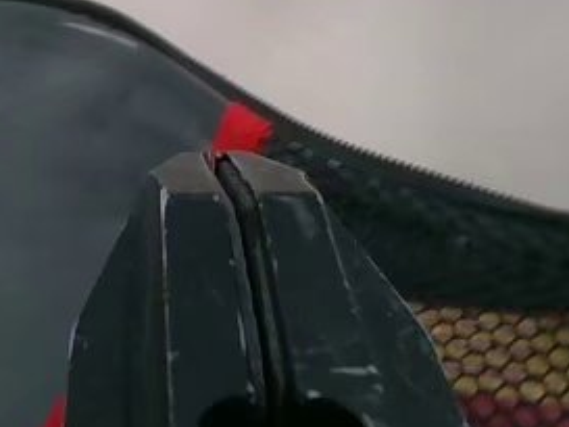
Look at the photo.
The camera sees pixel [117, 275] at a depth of 7.2 centimeters.
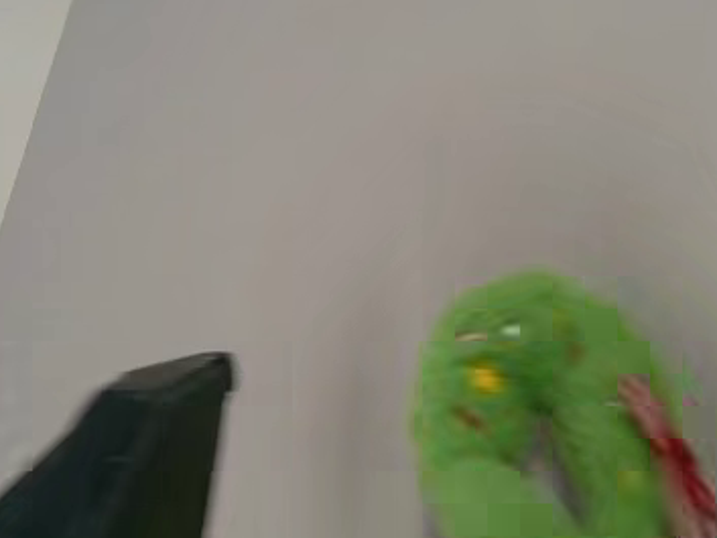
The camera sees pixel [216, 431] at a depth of 9.9 centimeters.
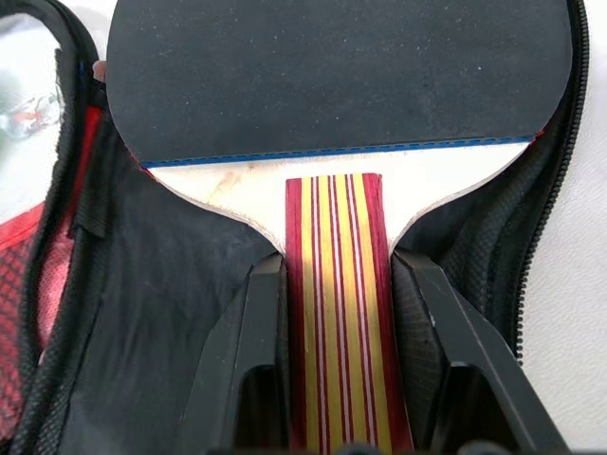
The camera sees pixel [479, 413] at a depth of 5.8 centimeters.
